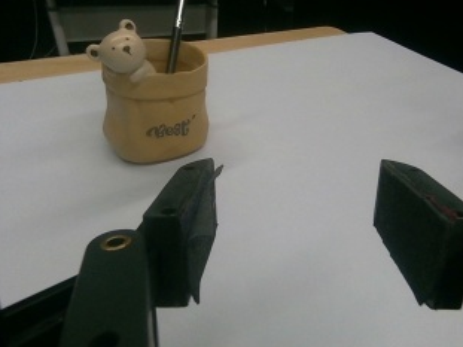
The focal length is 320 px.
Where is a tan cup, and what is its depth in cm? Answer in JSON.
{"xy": [157, 113], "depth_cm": 23.7}
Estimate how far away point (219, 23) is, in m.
2.223
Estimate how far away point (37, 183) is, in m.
0.229
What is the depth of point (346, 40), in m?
0.595
